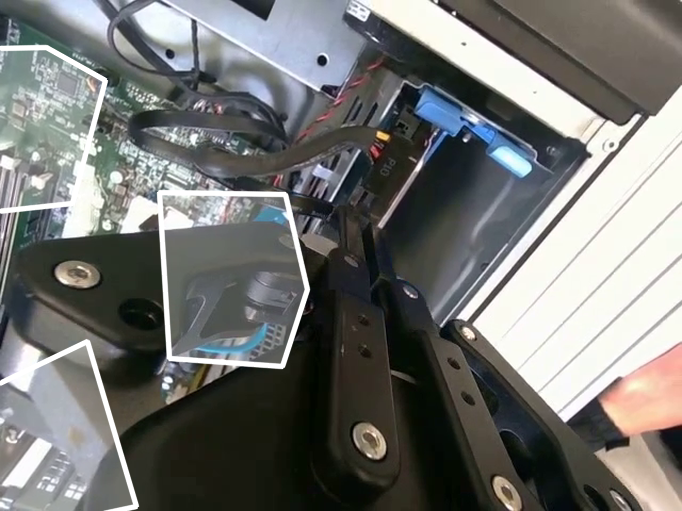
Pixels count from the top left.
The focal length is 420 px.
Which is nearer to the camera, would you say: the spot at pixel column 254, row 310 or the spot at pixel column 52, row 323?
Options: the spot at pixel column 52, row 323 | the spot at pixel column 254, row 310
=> the spot at pixel column 52, row 323
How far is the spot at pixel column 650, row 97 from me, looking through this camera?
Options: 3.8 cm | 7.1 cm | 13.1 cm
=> 13.1 cm
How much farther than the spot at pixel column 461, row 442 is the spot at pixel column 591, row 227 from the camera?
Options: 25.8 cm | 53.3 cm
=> 25.8 cm
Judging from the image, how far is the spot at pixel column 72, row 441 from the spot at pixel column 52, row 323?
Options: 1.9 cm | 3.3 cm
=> 1.9 cm
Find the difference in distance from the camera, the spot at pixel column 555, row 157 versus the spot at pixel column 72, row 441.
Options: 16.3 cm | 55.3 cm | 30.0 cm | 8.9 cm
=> 8.9 cm
